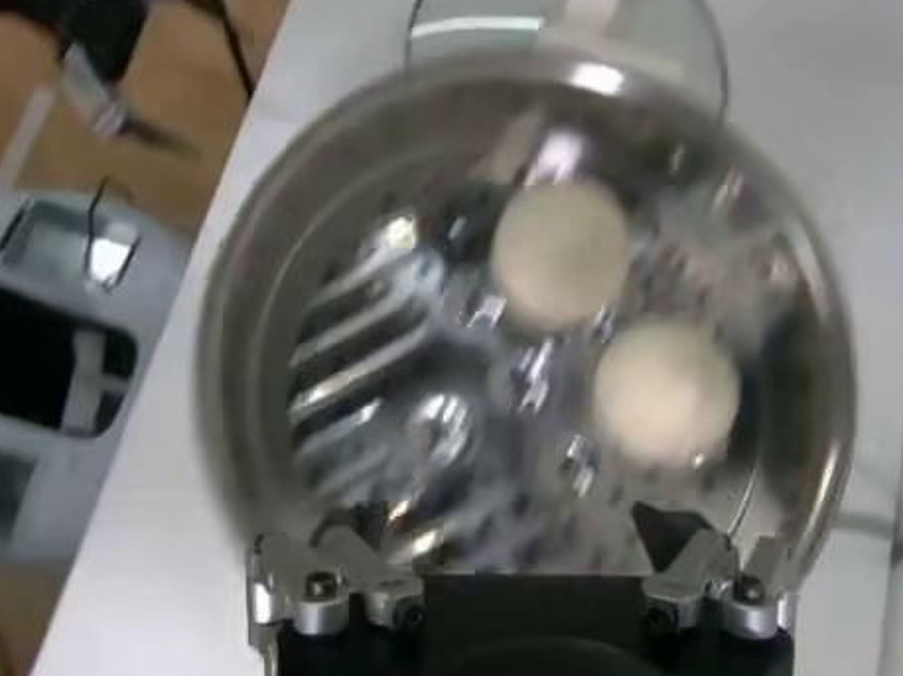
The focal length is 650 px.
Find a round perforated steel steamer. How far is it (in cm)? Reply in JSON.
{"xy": [393, 403], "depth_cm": 34.8}
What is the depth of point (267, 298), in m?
0.329
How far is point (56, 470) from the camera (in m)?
0.923
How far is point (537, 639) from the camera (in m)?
0.141
